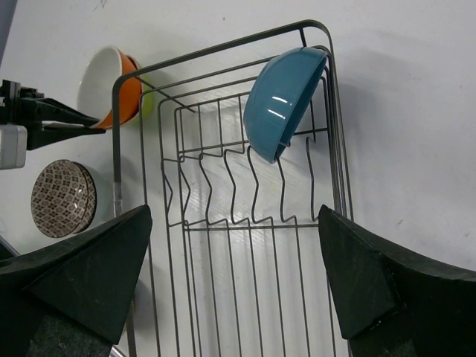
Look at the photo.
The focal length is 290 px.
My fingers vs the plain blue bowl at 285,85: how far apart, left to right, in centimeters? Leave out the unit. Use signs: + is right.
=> +3.8
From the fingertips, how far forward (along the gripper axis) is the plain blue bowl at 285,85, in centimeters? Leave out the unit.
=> 12.8
